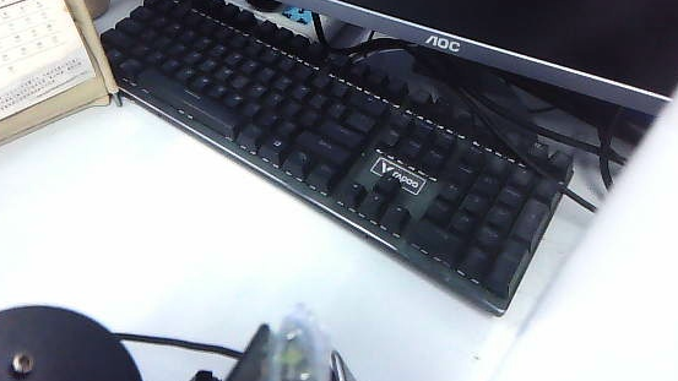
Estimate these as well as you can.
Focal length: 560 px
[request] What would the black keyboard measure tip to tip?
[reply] ~42.6 cm
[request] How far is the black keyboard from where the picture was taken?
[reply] ~46.2 cm
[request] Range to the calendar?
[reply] ~45.5 cm
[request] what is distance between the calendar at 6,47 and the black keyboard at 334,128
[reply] ~27.4 cm
